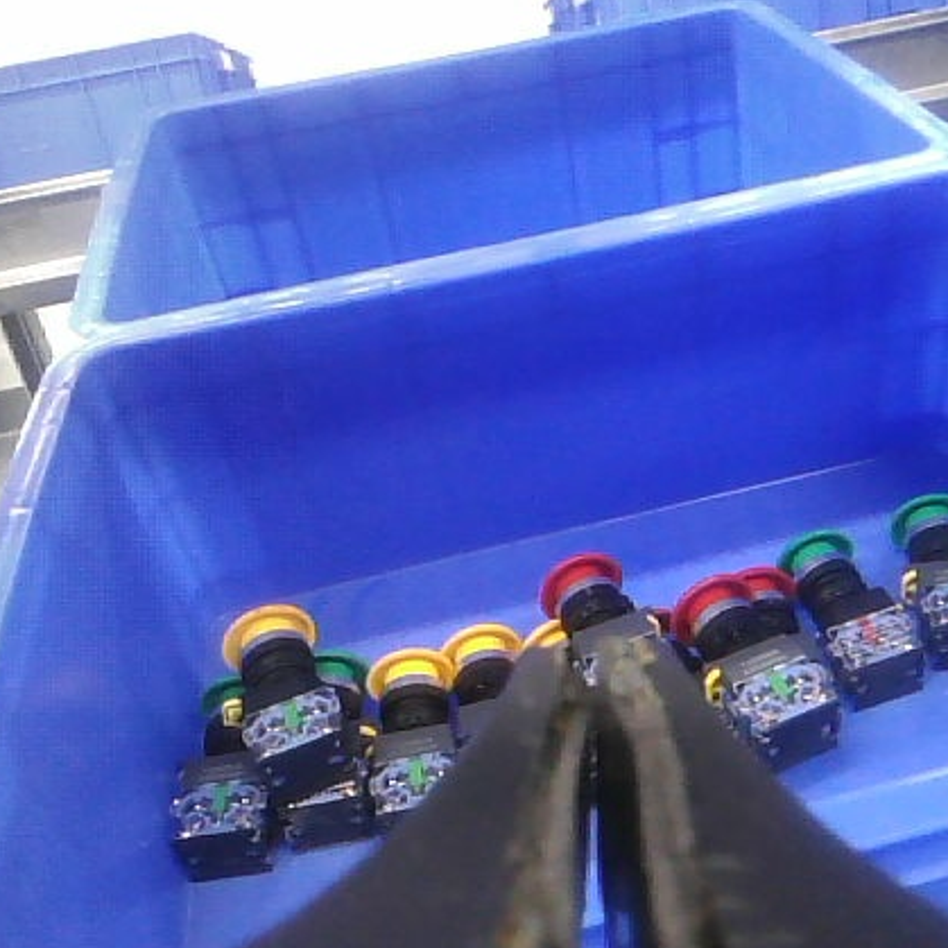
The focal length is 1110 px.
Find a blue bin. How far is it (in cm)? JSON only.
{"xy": [277, 191], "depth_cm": 76.8}
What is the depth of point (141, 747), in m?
0.424
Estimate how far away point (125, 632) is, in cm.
43.7
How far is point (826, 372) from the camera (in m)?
0.558
